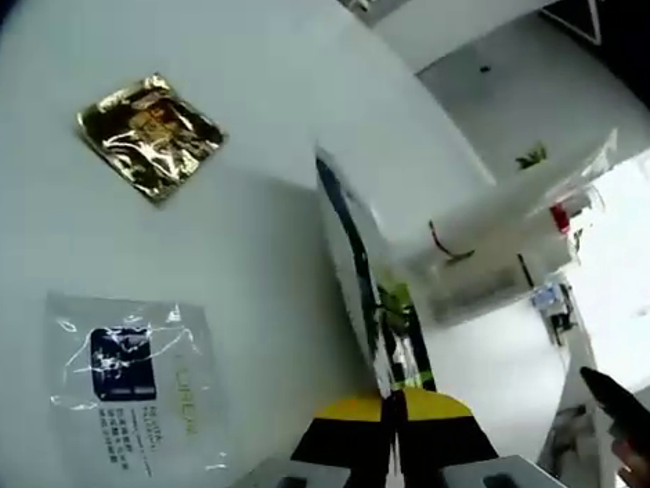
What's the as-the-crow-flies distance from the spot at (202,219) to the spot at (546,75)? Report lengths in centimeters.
about 325.2 cm
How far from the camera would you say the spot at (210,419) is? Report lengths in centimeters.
about 8.1 cm
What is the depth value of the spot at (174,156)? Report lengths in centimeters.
about 11.9 cm
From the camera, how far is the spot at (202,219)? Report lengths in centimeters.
about 11.8 cm
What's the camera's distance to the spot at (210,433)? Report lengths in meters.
about 0.078 m
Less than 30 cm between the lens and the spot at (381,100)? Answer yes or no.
no
